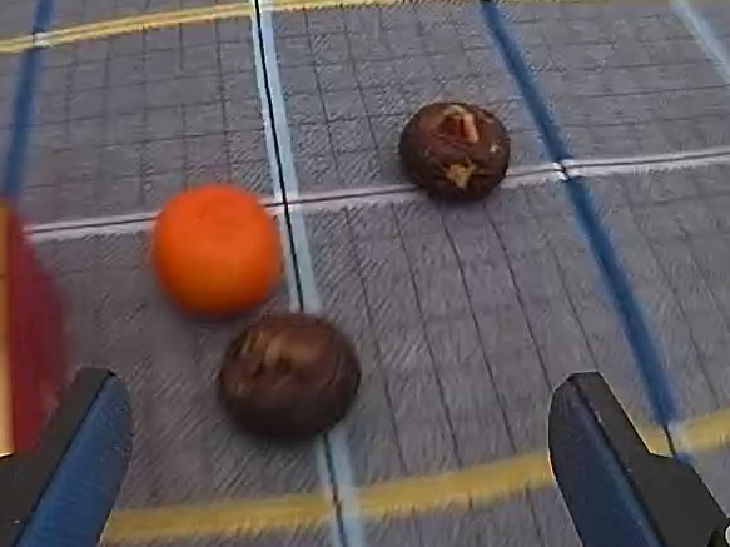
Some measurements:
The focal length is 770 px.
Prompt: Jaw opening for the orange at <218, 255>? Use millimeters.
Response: roughly 39 mm

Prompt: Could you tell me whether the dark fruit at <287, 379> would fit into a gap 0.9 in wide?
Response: no

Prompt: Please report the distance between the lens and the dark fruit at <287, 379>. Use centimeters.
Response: roughly 20.4 cm

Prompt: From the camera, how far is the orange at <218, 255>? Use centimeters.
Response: roughly 22.3 cm

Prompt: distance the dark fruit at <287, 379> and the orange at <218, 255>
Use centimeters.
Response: roughly 4.3 cm

